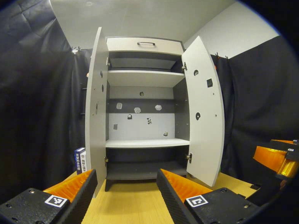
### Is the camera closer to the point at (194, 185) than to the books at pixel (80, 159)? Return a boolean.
True

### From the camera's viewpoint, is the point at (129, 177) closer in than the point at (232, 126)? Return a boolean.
True

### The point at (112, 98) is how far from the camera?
34.5 inches.

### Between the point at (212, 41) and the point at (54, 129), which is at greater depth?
The point at (212, 41).

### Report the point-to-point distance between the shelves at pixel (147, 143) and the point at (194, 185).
22.2 inches.

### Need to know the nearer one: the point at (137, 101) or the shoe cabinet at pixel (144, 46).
The shoe cabinet at pixel (144, 46).

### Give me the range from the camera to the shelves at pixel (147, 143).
25.5 inches.

